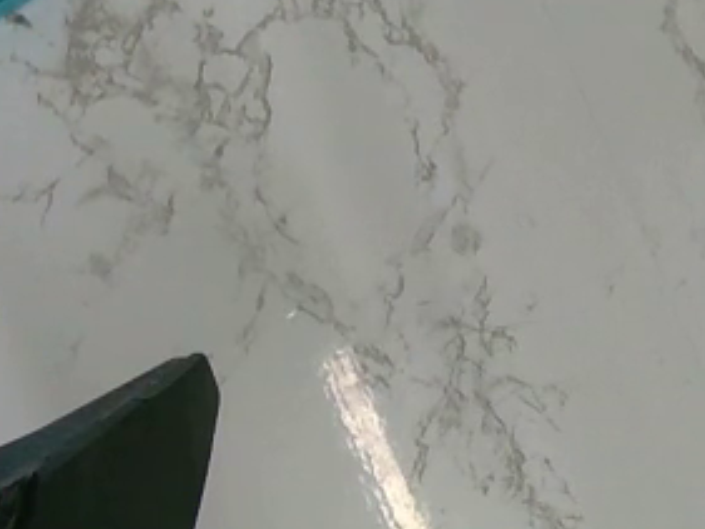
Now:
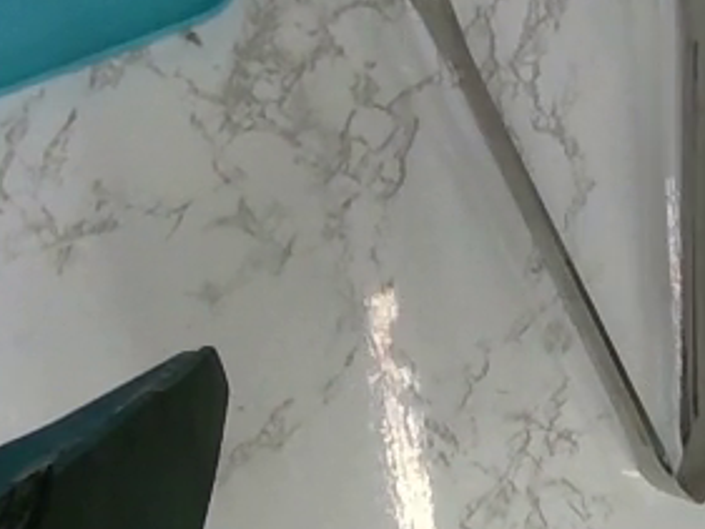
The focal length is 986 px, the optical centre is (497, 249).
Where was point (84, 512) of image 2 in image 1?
on the gripper
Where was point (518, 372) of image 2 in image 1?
[434, 280]
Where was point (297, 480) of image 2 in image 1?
[236, 433]
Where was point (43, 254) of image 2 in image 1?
out of view
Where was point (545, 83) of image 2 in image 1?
out of view
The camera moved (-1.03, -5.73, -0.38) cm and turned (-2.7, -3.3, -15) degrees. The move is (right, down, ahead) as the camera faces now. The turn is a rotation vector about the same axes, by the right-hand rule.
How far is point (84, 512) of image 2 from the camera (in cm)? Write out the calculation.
Same point in image 1: it moves with the camera, so can't triangulate
Depth ≈ 9.9 cm
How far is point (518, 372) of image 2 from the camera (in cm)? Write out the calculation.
Same point in image 1: (434, 280)
Lens distortion: small
Corrected for the turn = (434, 280) rotated by (2.7, 3.3, 15) degrees = (490, 224)
Disparity in y = 224 - 372 = -148 px
Pixels from centre = 224 - 249 = -25 px
Depth = (focal length × move down - pixels from centre × move ahead) / disparity = (986 × (-5.73) - (-25) × (-0.38)) / (-148) = (-5649.78 - 9.5) / (-148) = -5659.28 / (-148) = 38.2 cm
